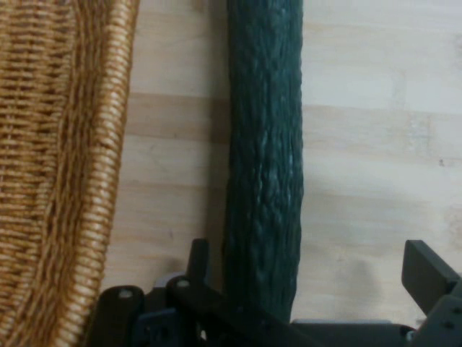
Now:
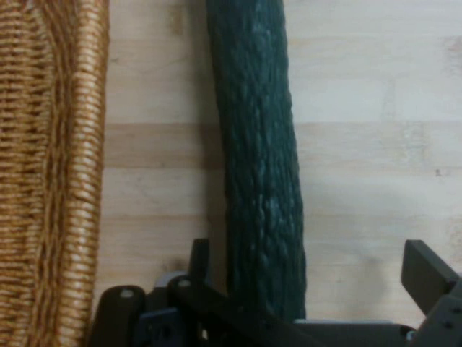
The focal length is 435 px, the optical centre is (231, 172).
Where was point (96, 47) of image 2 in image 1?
[129, 3]
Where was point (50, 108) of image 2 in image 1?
[69, 71]
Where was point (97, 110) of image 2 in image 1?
[126, 64]
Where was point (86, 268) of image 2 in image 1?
[106, 212]
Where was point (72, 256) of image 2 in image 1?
[94, 199]
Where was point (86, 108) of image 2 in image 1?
[116, 59]
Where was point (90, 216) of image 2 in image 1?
[113, 163]
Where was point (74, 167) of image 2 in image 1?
[101, 115]
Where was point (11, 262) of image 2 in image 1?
[19, 218]
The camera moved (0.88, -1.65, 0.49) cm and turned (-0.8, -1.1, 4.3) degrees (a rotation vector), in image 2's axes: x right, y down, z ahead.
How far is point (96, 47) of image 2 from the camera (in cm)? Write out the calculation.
In image 1: (129, 3)
Lens distortion: small
With the camera's turn undone = (129, 3) rotated by (0.8, 1.1, -4.3) degrees = (125, 5)
Disparity in y = 5 − 47 = -42 px
Pixels from centre = 5 − 172 = -167 px
Depth = (focal length × move down − pixels from centre × move ahead) / disparity = (435 × (-1.65) − (-167) × 0.49) / (-42) = (-717.75 − (-81.83)) / (-42) = -635.92 / (-42) = 15.1 cm
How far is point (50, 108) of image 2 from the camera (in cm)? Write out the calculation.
In image 1: (69, 71)
Lens distortion: small
With the camera's turn undone = (69, 71) rotated by (0.8, 1.1, -4.3) degrees = (71, 77)
Disparity in y = 77 − 108 = -31 px
Pixels from centre = 77 − 172 = -95 px
Depth = (focal length × move down − pixels from centre × move ahead) / disparity = (435 × (-1.65) − (-95) × 0.49) / (-31) = (-717.75 − (-46.55)) / (-31) = -671.2 / (-31) = 21.7 cm
